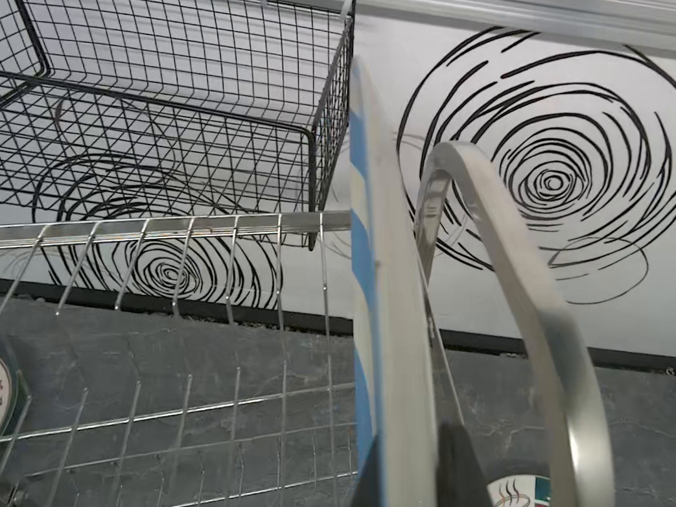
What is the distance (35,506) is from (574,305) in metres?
0.59

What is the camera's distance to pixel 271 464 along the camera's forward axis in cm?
50.1

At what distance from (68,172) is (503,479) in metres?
0.58

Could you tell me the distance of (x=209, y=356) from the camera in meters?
0.58

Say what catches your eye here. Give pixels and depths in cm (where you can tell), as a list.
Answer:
- blue-white striped plate [388, 340]: 8.3 cm
- curved handle [544, 327]

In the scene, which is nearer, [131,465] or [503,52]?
[503,52]

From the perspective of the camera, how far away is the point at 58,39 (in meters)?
0.39

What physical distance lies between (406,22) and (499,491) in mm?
439

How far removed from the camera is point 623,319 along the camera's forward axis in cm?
54.4

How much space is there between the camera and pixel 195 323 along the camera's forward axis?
0.61 m

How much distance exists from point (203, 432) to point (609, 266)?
0.50m

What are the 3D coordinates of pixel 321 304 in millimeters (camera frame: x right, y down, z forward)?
(-17, 63, 629)

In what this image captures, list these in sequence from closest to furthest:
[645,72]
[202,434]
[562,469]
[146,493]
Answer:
[562,469]
[645,72]
[146,493]
[202,434]

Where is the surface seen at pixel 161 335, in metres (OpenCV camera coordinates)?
(-0.210, 0.090, 0.604)

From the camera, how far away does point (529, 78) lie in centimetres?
36.0

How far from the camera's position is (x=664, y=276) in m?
0.48

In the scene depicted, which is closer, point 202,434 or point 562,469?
point 562,469

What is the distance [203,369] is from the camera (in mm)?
573
